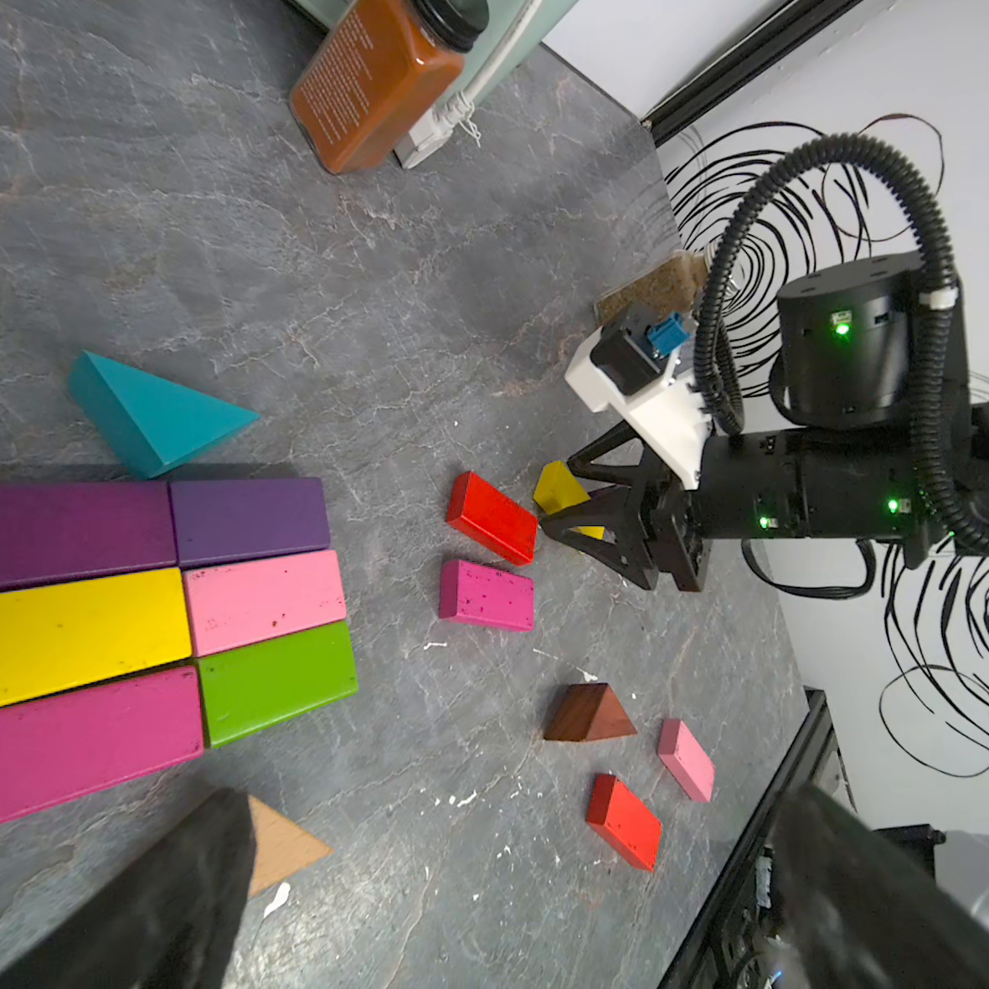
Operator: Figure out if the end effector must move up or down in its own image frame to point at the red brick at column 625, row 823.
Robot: Down.
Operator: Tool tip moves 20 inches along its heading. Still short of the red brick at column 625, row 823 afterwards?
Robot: No.
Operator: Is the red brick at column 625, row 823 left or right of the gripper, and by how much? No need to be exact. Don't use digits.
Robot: Right three inches.
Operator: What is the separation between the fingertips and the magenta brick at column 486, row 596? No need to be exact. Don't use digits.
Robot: Eight inches.
